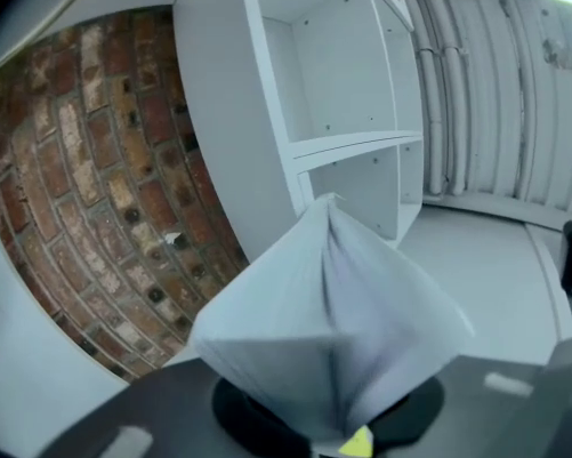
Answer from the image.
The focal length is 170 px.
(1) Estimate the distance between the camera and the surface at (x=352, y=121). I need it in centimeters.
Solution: 30 cm
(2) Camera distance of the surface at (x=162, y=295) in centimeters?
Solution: 33 cm
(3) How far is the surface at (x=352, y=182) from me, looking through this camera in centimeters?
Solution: 35 cm
